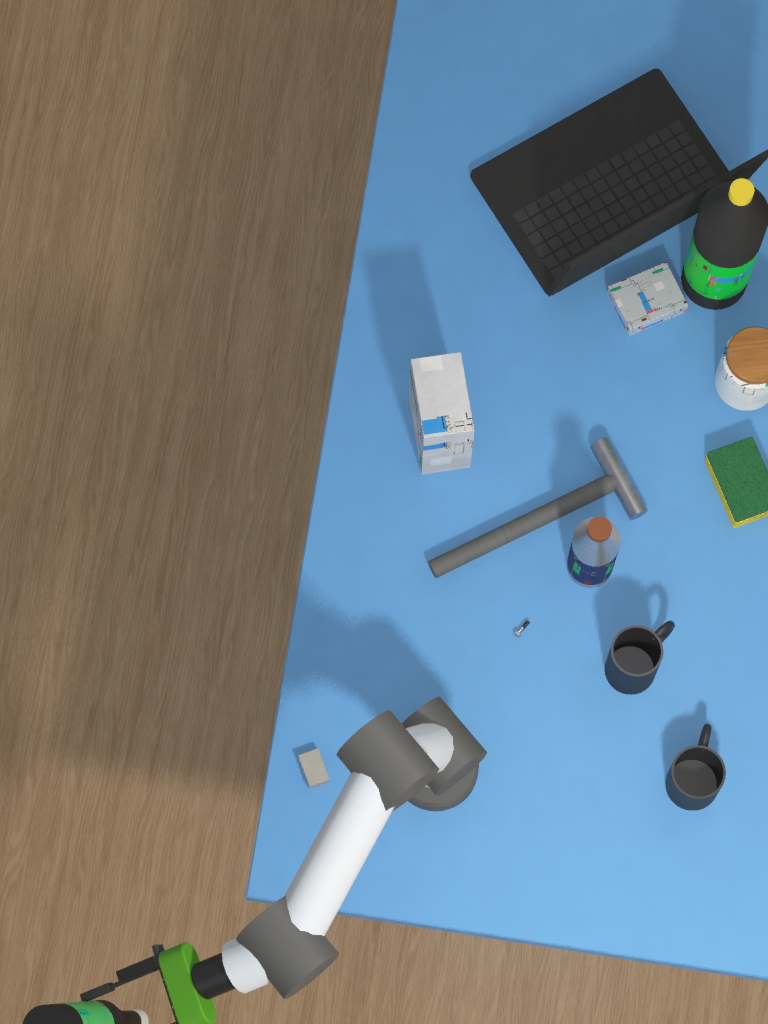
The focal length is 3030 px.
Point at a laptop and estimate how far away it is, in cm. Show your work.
Position in the image: (603, 181)
Edge pixels: (508, 234), (698, 127)
Span in the image = sqrt((698 - 508)**2 + (234 - 127)**2) = 218 px
True span ~ 29.9 cm
Distance from the camera = focal length * true span / span in the image = 3030 * 29.9 / 218 = 415.6 cm
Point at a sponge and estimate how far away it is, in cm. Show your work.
Position in the image: (740, 480)
Edge pixels: (727, 445), (758, 518)
Span in the image = sqrt((758 - 727)**2 + (518 - 445)**2) = 79 px
True span ~ 10.5 cm
Distance from the camera = focal length * true span / span in the image = 3030 * 10.5 / 79 = 402.7 cm
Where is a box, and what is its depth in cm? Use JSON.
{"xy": [441, 413], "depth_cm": 379.5}
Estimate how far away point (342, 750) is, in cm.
350.8
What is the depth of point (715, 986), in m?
4.379
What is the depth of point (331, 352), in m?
4.643
